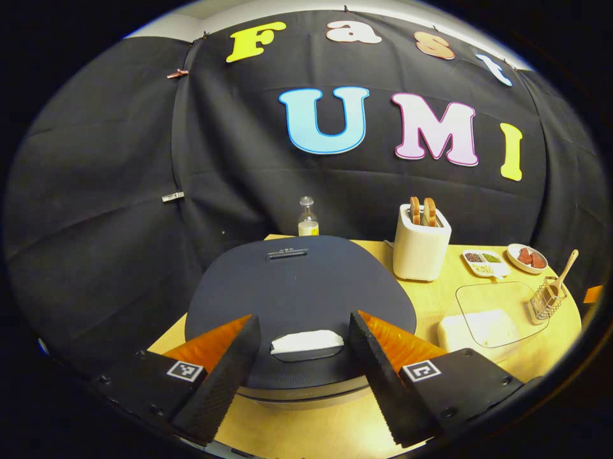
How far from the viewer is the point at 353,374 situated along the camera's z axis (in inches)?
4.22

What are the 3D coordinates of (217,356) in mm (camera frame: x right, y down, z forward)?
(-49, 79, 83)

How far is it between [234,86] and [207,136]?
28.5 centimetres

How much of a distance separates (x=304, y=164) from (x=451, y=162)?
55.5cm

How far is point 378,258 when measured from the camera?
1.896ft

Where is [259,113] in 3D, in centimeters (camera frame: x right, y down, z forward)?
(-18.0, -51.1, 65.3)

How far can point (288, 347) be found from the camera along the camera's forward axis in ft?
0.447

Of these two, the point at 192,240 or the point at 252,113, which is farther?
the point at 192,240

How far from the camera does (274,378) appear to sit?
0.356 feet

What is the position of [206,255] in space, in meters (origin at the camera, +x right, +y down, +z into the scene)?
(-0.466, 0.135, 0.864)

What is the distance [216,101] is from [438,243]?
38.86 inches

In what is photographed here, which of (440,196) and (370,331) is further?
(440,196)

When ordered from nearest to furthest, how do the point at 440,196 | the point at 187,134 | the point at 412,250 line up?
the point at 412,250
the point at 440,196
the point at 187,134

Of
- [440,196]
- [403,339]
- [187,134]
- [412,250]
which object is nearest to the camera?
[403,339]

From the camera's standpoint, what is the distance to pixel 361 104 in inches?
22.49

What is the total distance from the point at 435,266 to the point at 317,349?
1.390 feet

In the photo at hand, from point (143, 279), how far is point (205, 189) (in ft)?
1.667

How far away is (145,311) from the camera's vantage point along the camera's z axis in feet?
1.814

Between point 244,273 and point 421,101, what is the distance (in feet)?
2.685

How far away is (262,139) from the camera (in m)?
0.690

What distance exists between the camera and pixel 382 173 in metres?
0.652

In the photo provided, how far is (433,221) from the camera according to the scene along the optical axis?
0.417 metres

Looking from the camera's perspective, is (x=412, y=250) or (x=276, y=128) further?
(x=276, y=128)
